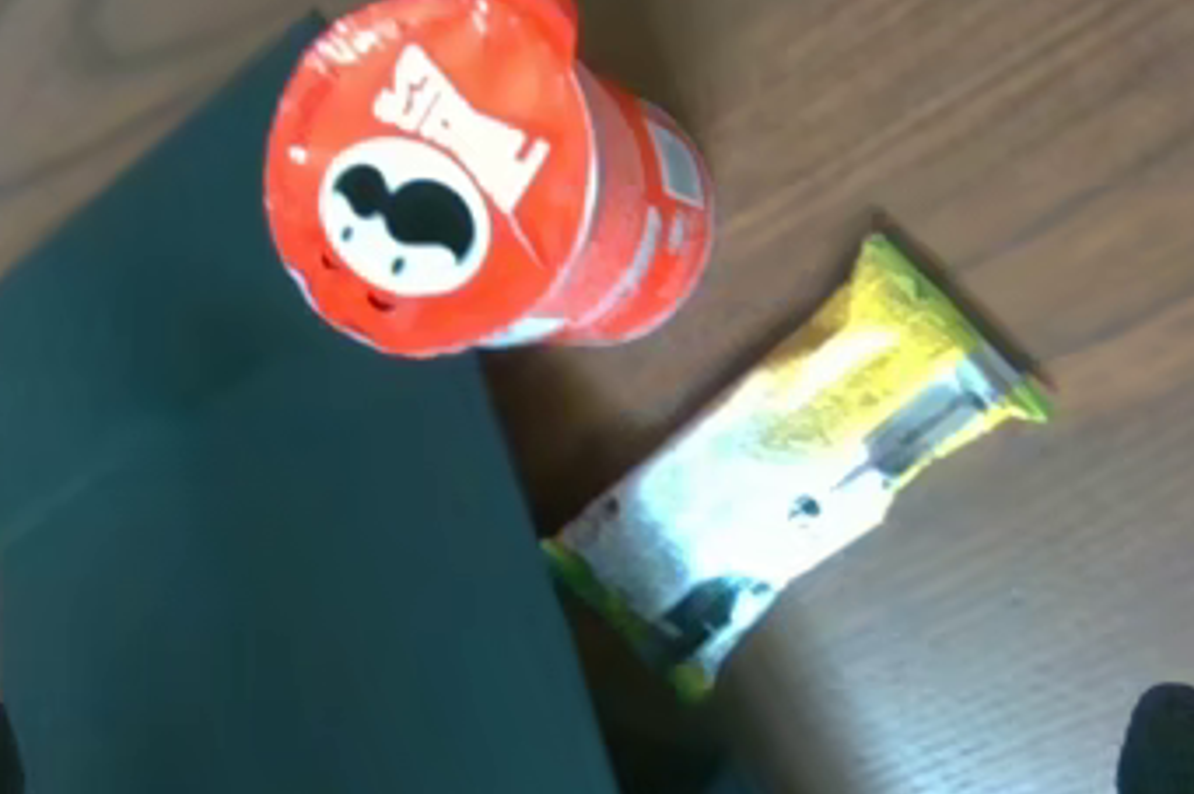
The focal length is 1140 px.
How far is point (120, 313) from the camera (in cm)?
36.4
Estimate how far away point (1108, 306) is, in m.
0.27
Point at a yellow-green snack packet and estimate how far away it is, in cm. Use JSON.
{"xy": [887, 383], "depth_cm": 26.0}
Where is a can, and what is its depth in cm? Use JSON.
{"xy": [488, 190], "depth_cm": 21.6}
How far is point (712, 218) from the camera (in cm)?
29.8
